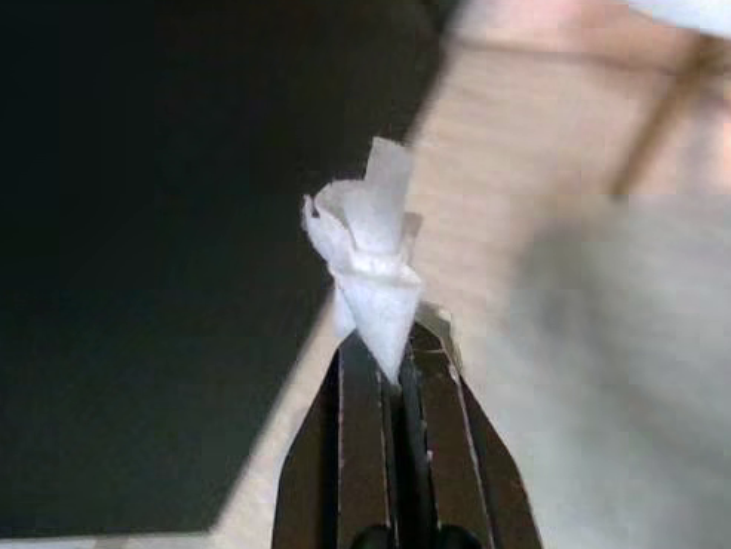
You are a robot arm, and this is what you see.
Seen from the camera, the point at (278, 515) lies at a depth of 7.0 cm.
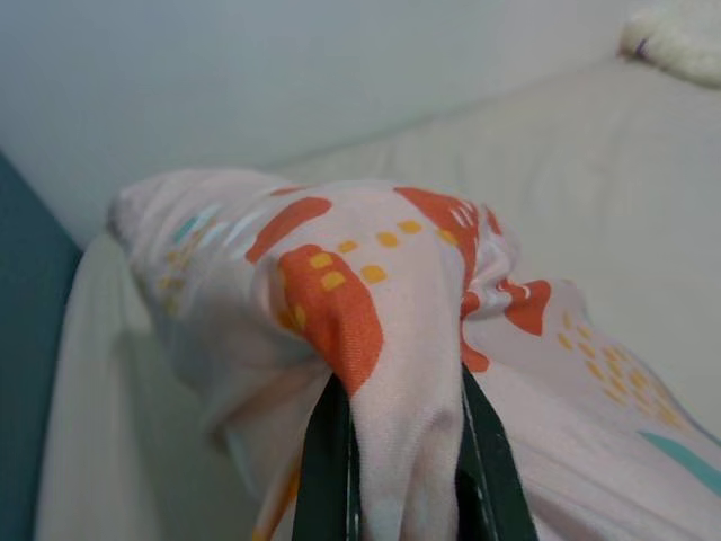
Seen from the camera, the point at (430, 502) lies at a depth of 6.5 cm.
